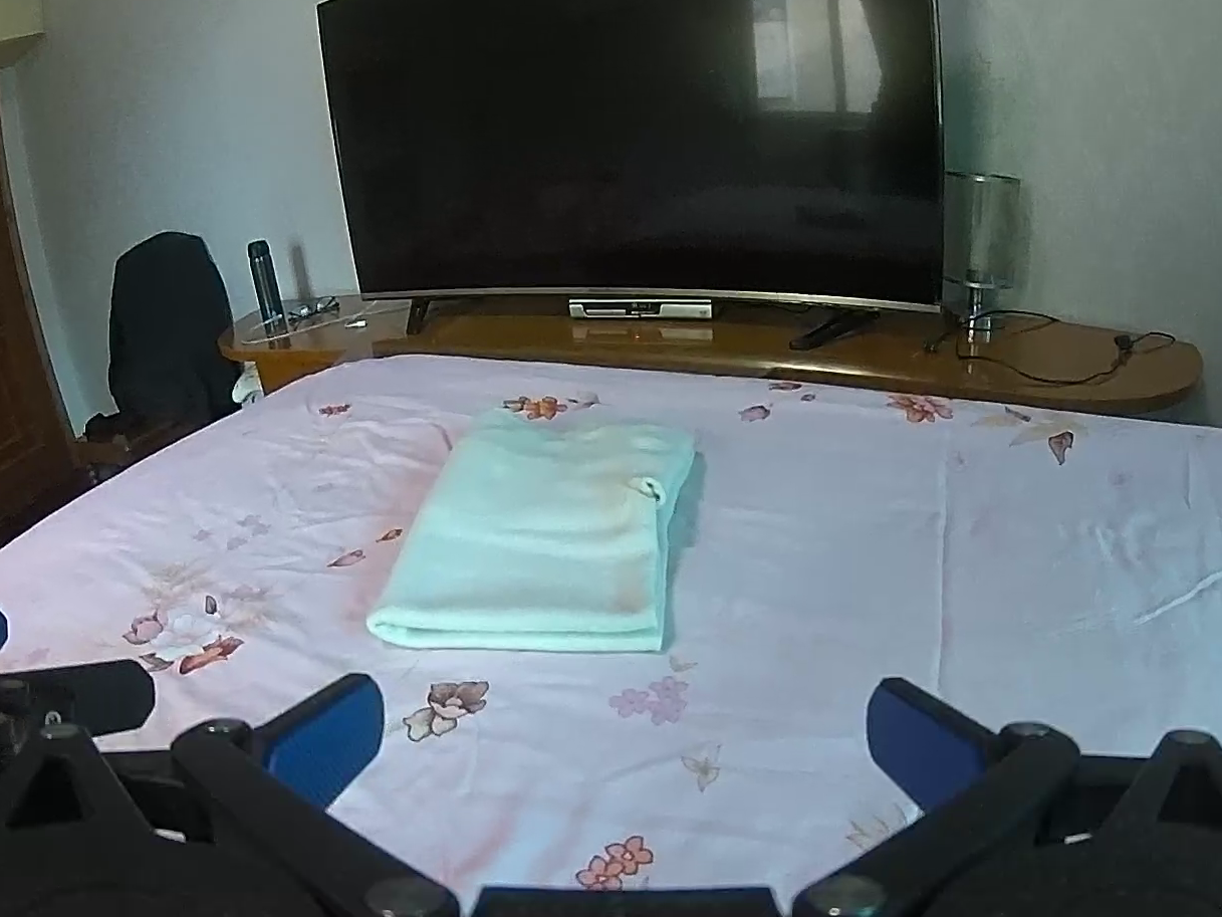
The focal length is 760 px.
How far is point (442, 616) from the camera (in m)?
0.46
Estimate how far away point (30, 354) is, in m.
2.56
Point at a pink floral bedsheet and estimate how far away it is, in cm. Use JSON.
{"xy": [998, 547], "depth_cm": 50.7}
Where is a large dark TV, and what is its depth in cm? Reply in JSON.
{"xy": [639, 106], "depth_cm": 113.3}
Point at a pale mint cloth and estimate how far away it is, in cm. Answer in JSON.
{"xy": [543, 542], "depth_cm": 51.0}
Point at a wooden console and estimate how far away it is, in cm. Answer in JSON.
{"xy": [1049, 373], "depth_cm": 102.7}
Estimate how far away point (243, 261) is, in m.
2.05
